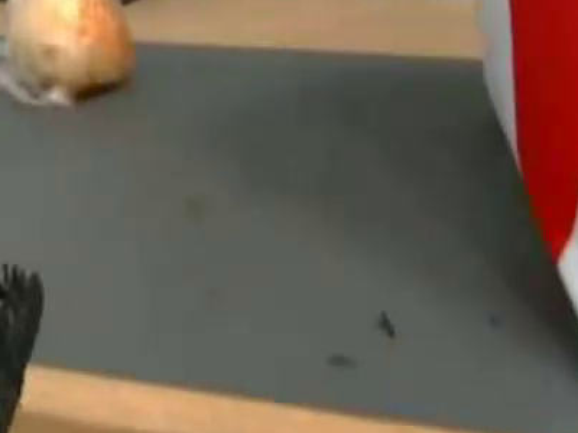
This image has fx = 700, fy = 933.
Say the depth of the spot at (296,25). About 70.3 centimetres from the camera.
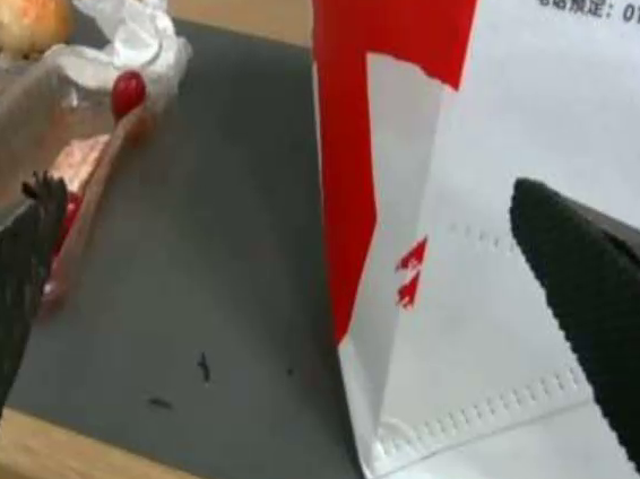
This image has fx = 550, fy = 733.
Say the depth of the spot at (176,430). About 24.5 centimetres from the camera.
